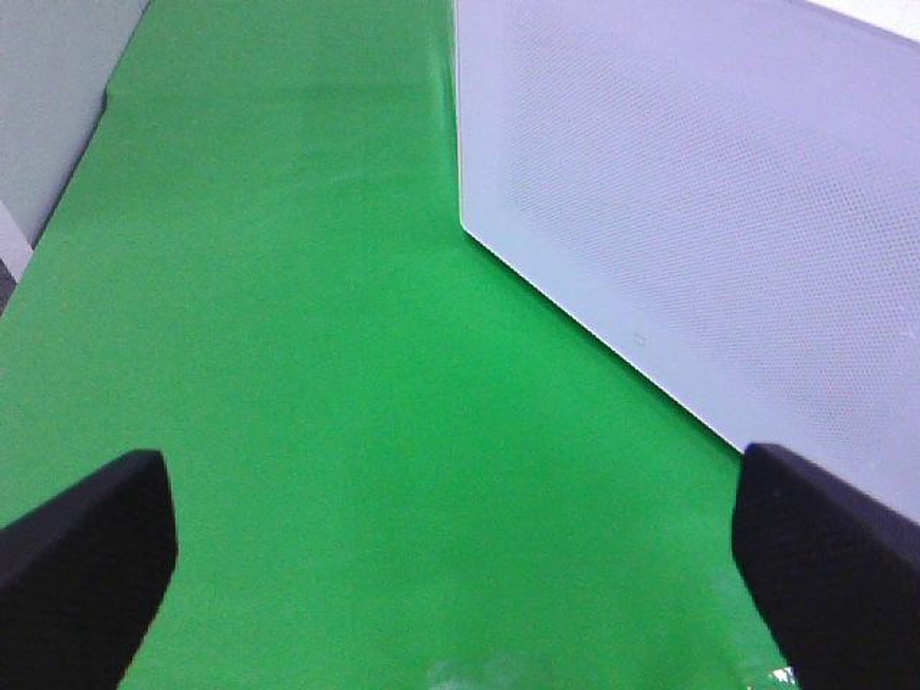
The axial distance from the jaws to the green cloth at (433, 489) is 246 millimeters.
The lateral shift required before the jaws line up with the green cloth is 10 millimeters left.
